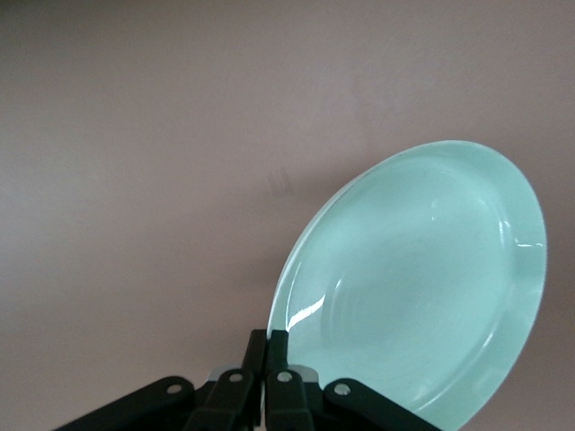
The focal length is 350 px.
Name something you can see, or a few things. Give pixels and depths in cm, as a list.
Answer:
- green plate [422, 287]: 17.7 cm

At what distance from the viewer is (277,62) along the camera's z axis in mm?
324

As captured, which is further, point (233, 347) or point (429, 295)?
point (233, 347)

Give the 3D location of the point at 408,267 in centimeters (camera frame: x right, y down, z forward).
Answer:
(5.8, 2.3, 17.1)

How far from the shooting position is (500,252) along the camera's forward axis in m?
0.186

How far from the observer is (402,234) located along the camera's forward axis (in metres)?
0.164

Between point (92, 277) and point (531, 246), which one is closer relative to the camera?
point (531, 246)

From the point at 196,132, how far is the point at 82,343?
0.327 metres

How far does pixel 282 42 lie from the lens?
0.318 m

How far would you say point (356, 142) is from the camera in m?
0.329

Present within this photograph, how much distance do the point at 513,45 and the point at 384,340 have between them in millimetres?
269

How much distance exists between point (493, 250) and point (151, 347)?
0.407 meters

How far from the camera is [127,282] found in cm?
41.9

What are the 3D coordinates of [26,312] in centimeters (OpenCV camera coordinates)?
(-35.3, 12.4, 46.1)

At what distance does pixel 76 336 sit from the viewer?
0.456m

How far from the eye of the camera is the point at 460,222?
16.9 centimetres

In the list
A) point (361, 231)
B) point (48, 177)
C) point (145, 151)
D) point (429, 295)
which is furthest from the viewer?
point (48, 177)

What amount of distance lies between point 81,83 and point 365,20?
295 millimetres
